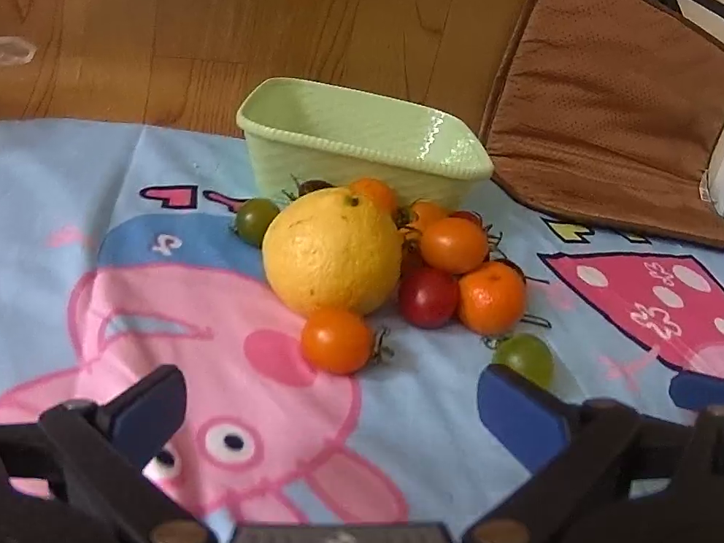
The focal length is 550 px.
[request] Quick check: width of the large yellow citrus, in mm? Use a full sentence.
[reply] The real-world width of the large yellow citrus is close to 63 millimeters.
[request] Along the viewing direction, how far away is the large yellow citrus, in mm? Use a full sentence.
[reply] The distance between the lens and the large yellow citrus is 238 millimeters.
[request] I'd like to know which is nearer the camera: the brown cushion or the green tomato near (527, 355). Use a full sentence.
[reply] Of the green tomato near (527, 355) and the brown cushion, the one nearer the lens is the green tomato.
